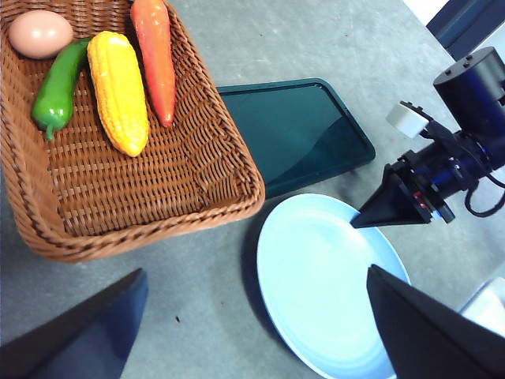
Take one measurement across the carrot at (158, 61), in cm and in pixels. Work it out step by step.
Actual span ≈ 3.1 cm
Edge pixels: (144, 65), (172, 58)
Apparent span = √((172 − 144)² + (65 − 58)²) = 29 px
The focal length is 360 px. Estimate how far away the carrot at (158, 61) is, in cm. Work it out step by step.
Depth = focal length × actual span / apparent span = 360 × 3.1 / 29 = 38.5 cm
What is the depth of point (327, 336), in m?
0.36
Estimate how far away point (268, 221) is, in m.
0.38
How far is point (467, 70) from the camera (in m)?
0.33
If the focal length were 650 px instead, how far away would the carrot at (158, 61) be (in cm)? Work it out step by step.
Depth = focal length × actual span / apparent span = 650 × 3.1 / 29 = 69.5 cm
